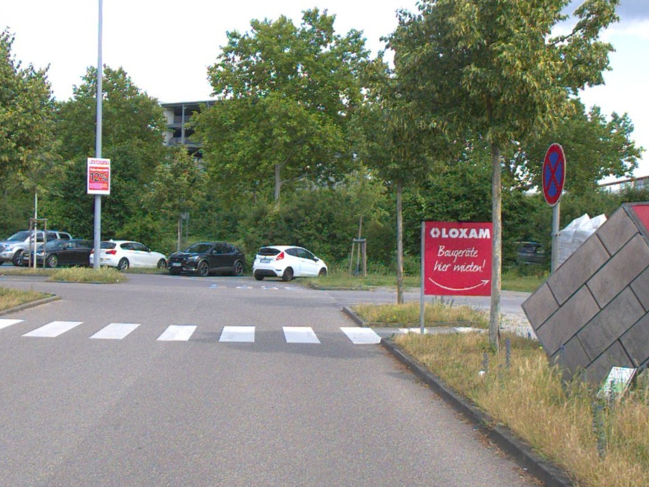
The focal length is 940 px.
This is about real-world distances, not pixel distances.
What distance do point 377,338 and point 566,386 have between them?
6.81m

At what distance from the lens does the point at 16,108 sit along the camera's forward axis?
19787mm

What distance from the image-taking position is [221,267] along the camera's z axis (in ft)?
142

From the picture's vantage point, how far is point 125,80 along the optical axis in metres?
68.0

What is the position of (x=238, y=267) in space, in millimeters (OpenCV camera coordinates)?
(-4063, 1072, 44446)

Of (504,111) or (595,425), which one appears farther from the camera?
(504,111)

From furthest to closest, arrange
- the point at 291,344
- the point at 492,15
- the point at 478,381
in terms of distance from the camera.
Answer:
1. the point at 291,344
2. the point at 492,15
3. the point at 478,381

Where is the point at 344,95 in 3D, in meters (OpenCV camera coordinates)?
(1.18, -8.60, 57.46)

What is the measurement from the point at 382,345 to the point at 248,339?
2038 mm

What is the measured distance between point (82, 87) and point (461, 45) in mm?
60304

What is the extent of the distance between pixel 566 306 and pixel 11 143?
1331 centimetres

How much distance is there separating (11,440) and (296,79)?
51846 millimetres

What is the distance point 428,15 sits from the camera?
10.7 m

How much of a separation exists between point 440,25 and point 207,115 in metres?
49.4

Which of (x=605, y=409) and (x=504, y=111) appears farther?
(x=504, y=111)

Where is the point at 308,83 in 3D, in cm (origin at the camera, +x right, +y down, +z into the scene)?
(-98, -931, 5737)

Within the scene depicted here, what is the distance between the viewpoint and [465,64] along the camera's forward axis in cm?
1145

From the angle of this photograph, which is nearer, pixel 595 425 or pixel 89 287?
pixel 595 425

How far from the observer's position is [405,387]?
984 centimetres

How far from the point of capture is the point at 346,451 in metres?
6.86

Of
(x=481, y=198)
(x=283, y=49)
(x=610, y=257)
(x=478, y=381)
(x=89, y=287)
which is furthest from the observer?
(x=283, y=49)

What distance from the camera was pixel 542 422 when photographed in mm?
6854

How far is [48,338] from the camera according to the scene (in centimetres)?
1362
